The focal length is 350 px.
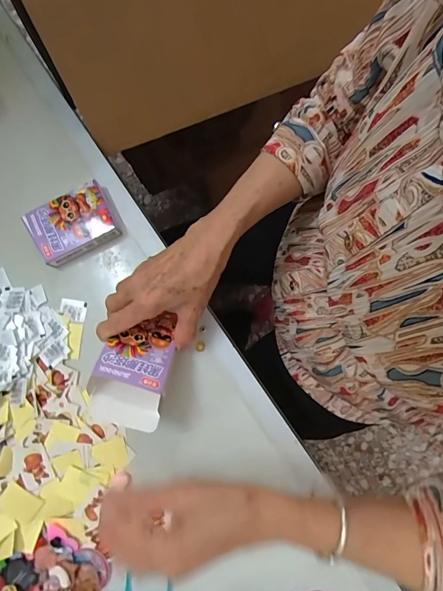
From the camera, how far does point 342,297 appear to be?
31.1 centimetres

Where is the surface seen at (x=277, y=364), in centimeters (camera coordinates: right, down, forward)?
(9.1, 11.2, 56.4)

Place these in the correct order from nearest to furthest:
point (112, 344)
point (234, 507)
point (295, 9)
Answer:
point (234, 507) < point (112, 344) < point (295, 9)

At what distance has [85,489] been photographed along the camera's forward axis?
0.368 meters

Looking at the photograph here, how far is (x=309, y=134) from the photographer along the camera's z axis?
337mm

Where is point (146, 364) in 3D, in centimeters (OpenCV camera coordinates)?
(-7.1, 6.6, 33.3)

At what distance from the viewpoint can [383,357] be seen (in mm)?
274

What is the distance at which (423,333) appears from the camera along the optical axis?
0.763ft

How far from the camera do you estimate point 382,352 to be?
27.3 cm

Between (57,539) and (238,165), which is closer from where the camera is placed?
(57,539)

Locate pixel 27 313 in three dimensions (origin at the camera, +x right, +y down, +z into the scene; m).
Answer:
(-0.227, 0.020, 0.406)

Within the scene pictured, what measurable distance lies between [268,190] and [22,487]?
391 mm

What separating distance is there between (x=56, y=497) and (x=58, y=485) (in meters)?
0.013

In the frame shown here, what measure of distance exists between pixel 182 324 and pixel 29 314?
0.650 ft

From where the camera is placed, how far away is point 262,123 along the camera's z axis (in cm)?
71.0

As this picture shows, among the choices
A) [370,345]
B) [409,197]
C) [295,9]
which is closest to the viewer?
[409,197]

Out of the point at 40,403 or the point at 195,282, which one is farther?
the point at 40,403

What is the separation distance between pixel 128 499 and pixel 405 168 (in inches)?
12.44

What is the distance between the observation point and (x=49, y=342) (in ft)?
1.309

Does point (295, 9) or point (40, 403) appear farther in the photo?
point (295, 9)

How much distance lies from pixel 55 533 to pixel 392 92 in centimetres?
50.0

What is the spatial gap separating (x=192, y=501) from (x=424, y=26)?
14.03 inches

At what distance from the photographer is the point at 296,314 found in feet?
1.368
